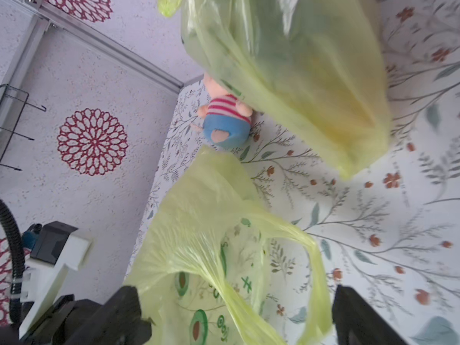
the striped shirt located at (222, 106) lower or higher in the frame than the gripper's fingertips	higher
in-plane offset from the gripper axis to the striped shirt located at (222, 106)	left 2.6 cm, down 3.7 cm
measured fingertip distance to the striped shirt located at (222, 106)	36.1 cm
